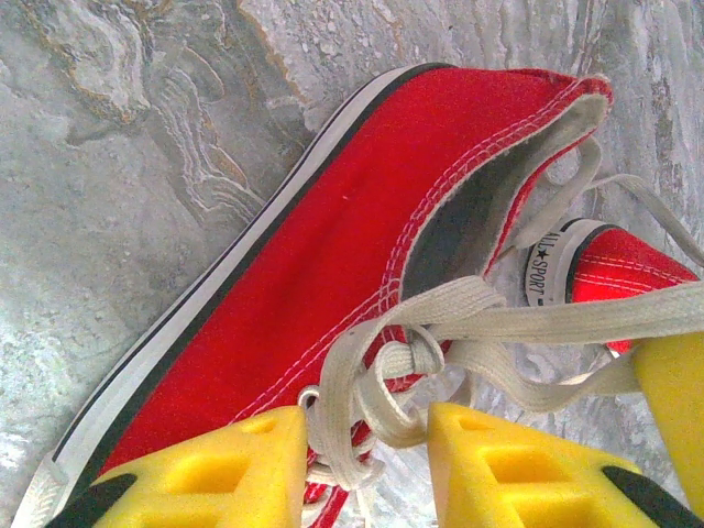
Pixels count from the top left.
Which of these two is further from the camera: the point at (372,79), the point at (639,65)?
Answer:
The point at (639,65).
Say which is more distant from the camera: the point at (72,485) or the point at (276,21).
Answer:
The point at (276,21).
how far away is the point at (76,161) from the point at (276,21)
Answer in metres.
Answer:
0.075 meters.
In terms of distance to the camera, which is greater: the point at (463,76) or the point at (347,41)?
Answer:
The point at (347,41).
